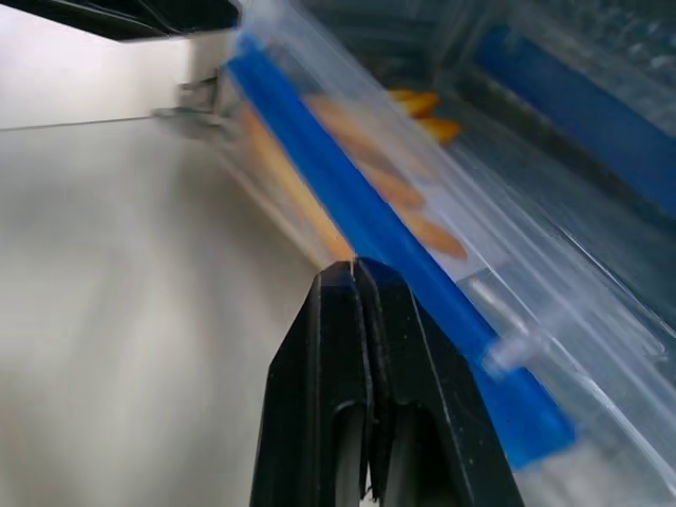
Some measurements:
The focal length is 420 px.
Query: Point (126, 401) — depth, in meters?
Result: 0.140 meters
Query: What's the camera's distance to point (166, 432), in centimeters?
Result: 13.7 centimeters
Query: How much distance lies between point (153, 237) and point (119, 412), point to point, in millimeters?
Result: 84 millimeters
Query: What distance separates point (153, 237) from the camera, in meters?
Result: 0.194 meters
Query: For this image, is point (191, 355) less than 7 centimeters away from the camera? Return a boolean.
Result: false
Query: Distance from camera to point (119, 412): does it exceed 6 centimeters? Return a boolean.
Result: true
